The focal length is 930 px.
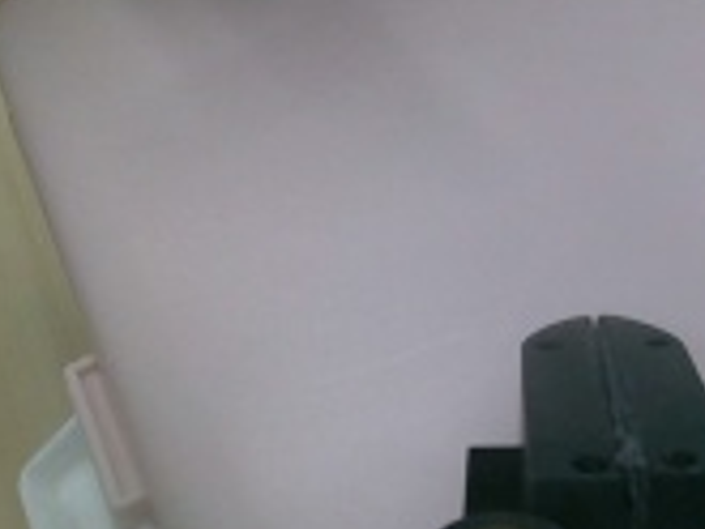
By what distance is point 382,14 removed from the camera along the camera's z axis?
0.174m

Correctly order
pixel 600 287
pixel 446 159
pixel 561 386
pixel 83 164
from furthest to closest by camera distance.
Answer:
pixel 83 164, pixel 446 159, pixel 600 287, pixel 561 386

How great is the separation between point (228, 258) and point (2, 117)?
329 mm

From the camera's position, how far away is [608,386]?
0.282ft

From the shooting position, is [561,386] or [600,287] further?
[600,287]

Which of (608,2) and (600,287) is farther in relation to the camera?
(608,2)

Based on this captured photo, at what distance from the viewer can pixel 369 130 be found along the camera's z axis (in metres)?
0.151

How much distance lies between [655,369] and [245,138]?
8.8cm

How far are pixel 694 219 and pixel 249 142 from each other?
0.073 meters

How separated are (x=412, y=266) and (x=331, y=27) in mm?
67

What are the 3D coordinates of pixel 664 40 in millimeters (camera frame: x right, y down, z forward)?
(52, -37, 151)

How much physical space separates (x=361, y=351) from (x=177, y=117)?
6.9cm

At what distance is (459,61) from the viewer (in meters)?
0.161

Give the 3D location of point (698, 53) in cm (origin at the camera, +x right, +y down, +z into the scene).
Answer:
(5.6, -3.4, 14.5)

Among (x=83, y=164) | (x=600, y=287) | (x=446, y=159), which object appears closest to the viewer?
(x=600, y=287)

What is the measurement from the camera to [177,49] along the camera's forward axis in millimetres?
178

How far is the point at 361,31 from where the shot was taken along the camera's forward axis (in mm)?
172

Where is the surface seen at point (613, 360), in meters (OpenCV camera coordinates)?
(0.027, 0.010, 0.091)

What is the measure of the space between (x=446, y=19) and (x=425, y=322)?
7.5cm

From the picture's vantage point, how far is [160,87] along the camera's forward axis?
0.566 feet

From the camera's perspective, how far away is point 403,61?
165mm

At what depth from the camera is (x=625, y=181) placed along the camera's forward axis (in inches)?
4.95

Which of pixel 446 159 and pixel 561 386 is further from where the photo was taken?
pixel 446 159
